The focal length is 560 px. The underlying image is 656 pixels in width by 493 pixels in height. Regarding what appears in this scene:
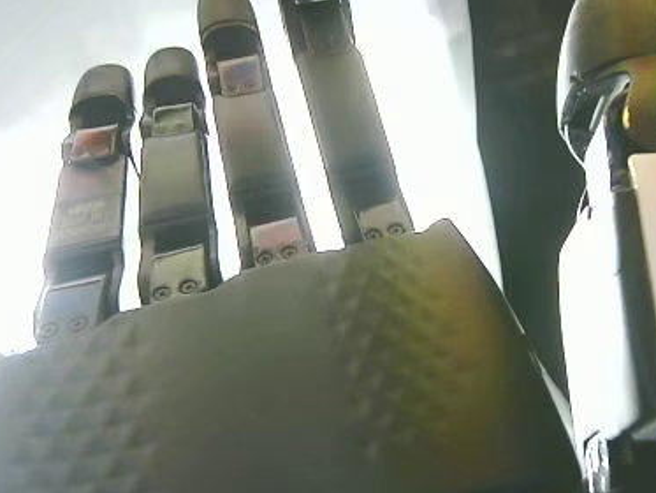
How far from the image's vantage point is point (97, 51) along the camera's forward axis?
1.249 ft

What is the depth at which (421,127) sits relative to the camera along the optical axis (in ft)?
1.68

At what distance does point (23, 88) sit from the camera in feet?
1.23

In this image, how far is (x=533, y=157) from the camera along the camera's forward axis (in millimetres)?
541

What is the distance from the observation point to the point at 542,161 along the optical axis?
0.54 metres

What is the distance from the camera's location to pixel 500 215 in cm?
56.6

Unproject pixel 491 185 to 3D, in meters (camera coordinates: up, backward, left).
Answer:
(0.062, -0.555, -0.166)

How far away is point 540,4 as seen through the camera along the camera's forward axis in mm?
495

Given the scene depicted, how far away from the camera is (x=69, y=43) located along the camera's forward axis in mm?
377

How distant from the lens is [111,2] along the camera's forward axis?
1.245ft
